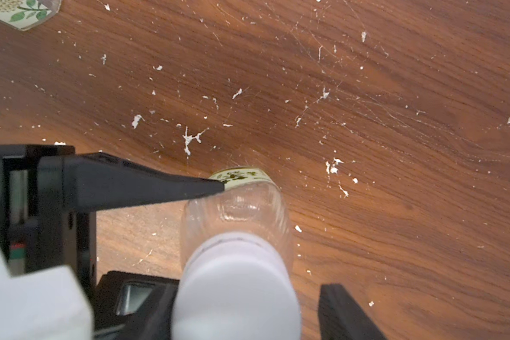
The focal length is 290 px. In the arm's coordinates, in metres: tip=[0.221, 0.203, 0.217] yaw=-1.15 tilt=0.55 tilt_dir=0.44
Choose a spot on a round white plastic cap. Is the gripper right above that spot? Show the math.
Round white plastic cap: at (236, 323)
Spot straight below the gripper: (237, 300)
Offset right in the image ≈ 0.000 m
Offset up in the image ≈ -0.002 m
Image right, in the arm's axes = (cos(yaw), sin(yaw)) = (cos(-1.15), sin(-1.15)) = (0.408, -0.913)
Image up, in the arm's axes = (-sin(yaw), cos(yaw)) = (0.913, 0.408)
Move = offset right × image right + offset up × image up = 0.000 × (0.408, -0.913) + (-0.002) × (0.913, 0.408) = (-0.002, -0.001) m
Target = tip + move = (0.221, 0.203) + (-0.002, -0.001) = (0.219, 0.202) m
Length of the move = √((-0.002)² + (-0.001)²) = 0.002 m
Lined up (within 0.02 m)? 0.002 < 0.02, so yes
